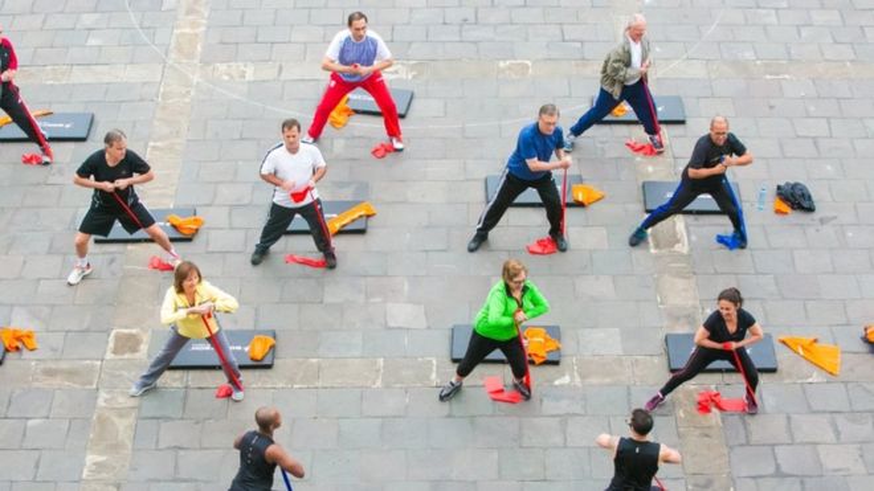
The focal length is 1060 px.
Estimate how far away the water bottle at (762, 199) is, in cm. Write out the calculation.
Endpoints: (763, 185), (759, 210)
True span ~ 26.7 cm
Span in the image = sqrt((763 - 759)**2 + (210 - 185)**2) = 25 px
Distance from the camera = focal length * true span / span in the image = 1060 * 26.7 / 25 = 1132.1 cm
